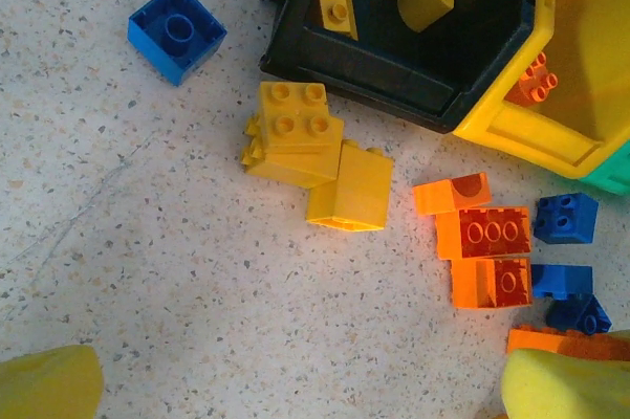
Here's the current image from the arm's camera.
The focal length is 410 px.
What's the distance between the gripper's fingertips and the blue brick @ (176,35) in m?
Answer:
0.167 meters
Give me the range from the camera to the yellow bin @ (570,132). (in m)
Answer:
0.256 meters
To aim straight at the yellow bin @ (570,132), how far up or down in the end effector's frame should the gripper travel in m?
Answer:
up 0.005 meters
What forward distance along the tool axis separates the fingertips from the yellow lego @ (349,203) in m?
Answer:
0.119 meters
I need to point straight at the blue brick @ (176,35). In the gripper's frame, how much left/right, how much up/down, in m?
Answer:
left 0.060 meters, up 0.063 meters
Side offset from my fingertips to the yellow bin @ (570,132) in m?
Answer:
right 0.170 meters
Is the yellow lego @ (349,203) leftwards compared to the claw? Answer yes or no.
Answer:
no
